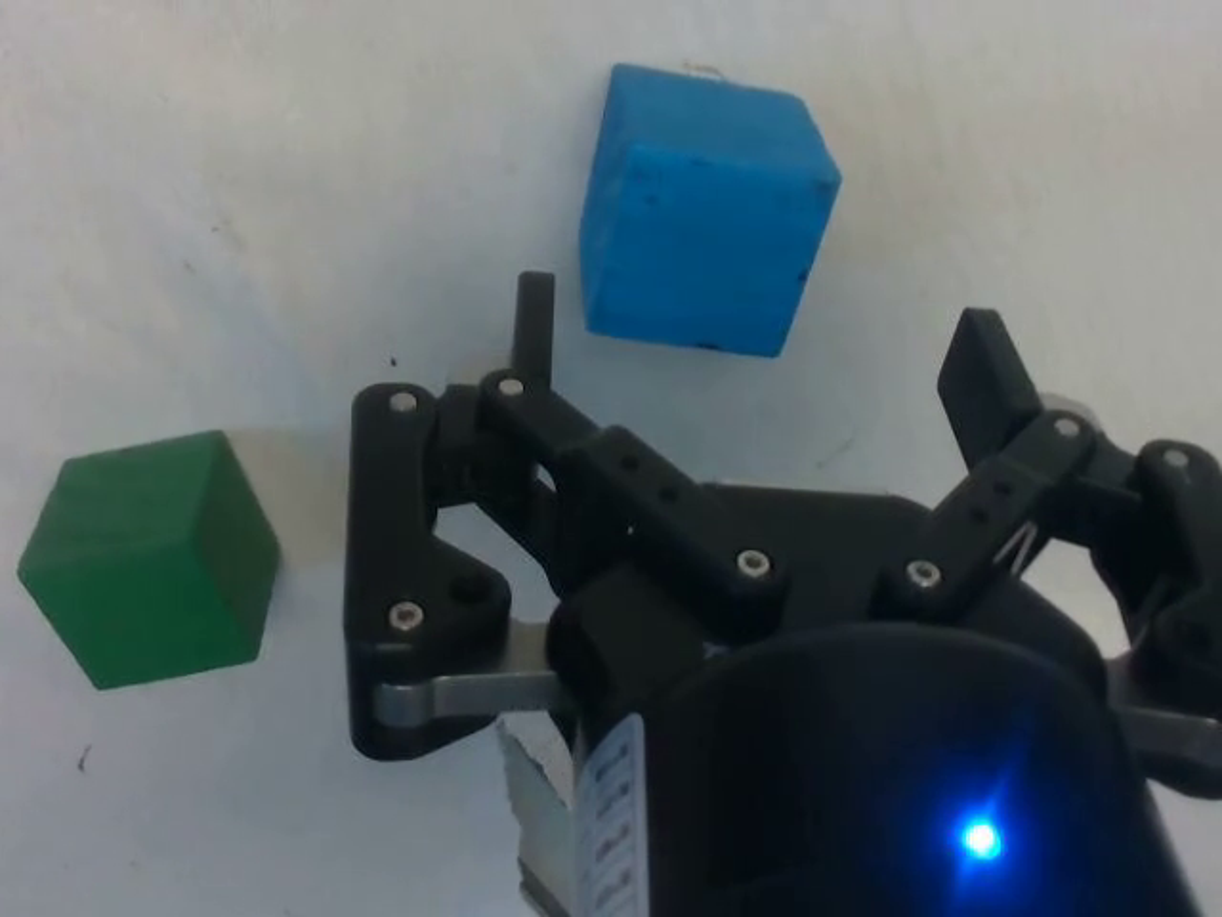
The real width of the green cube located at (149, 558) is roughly 0.074 m.
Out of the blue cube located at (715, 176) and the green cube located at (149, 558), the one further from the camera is the green cube.
